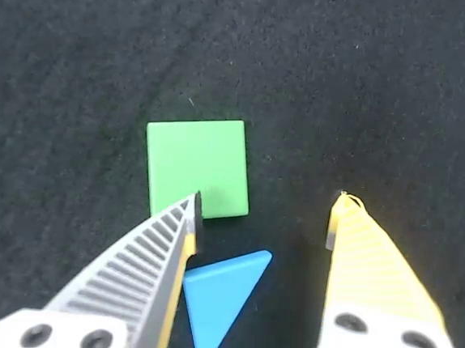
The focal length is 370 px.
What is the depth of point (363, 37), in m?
0.156
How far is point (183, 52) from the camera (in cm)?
13.9
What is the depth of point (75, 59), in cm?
13.1
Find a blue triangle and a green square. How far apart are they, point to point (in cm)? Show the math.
Blue triangle: at (219, 287), depth ≈ 13.1 cm
Green square: at (194, 155), depth ≈ 12.8 cm
Offset in the image plane ≈ 4.8 cm
Depth offset = 13.1 - 12.8 = 0.3 cm
Distance = √(offset in the image plane² + depth offset²) = √(4.8² + 0.3²) = 4.8 cm
